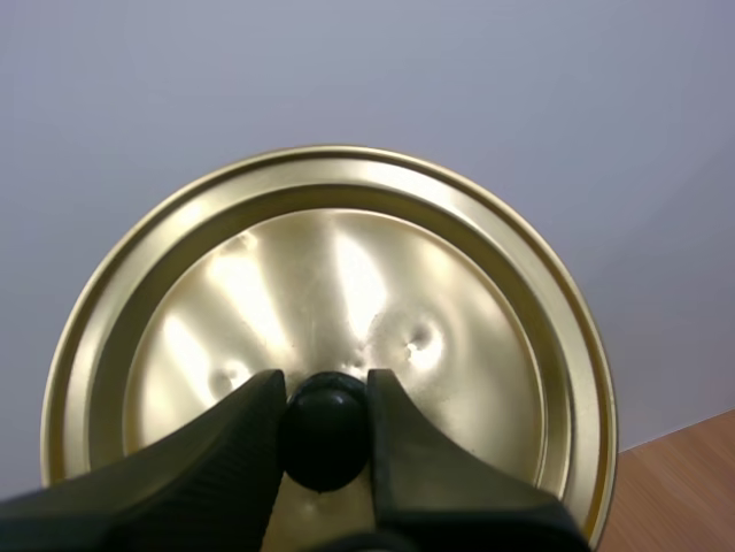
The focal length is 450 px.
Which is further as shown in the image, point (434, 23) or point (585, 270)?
point (585, 270)

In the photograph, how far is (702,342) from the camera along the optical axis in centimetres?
47.9

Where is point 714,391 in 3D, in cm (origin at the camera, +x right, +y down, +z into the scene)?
(41.0, 14.1, 53.4)

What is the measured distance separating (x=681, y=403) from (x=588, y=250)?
294 mm

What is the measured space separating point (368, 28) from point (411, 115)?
0.057 m

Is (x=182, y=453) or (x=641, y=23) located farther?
(x=641, y=23)

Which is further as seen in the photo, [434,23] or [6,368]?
[6,368]

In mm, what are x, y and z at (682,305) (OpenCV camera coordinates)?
(307, 30, 442)

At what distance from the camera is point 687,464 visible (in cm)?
51.7

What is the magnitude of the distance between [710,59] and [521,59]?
0.516ft

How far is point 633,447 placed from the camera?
0.547 meters

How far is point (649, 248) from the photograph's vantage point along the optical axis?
395 millimetres

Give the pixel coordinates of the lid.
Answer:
(346,289)

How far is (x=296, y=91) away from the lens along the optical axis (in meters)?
0.261

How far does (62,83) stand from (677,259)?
48.4 centimetres

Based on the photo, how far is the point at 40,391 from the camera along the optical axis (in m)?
0.307

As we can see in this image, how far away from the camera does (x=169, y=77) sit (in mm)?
240

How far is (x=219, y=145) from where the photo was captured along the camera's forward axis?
0.859 ft
